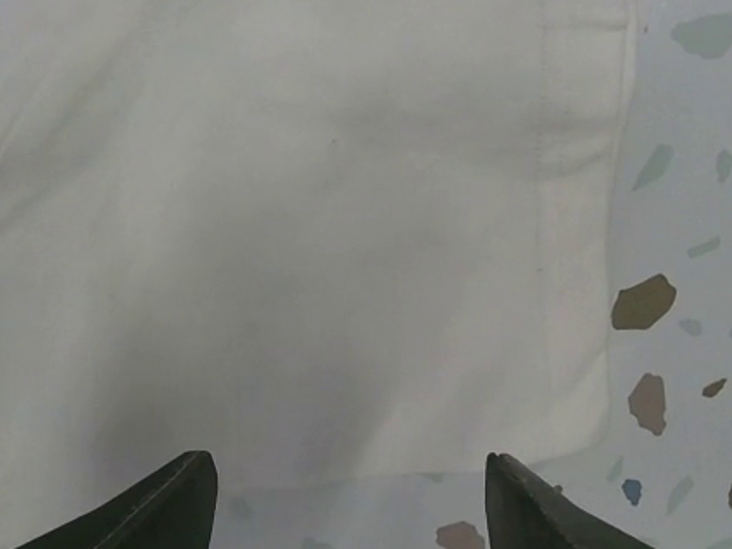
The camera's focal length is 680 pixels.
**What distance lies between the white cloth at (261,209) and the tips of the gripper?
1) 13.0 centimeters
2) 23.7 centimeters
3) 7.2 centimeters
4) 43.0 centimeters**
3)

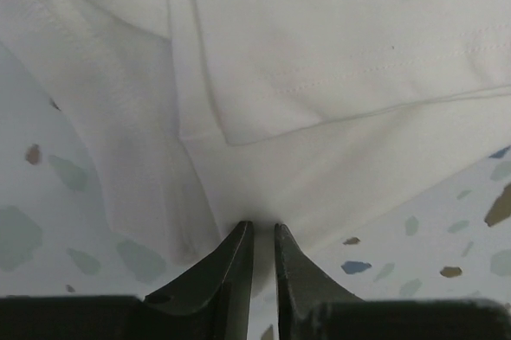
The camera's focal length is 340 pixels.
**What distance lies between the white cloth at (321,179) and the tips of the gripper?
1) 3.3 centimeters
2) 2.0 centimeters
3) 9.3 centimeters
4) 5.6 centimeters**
1)

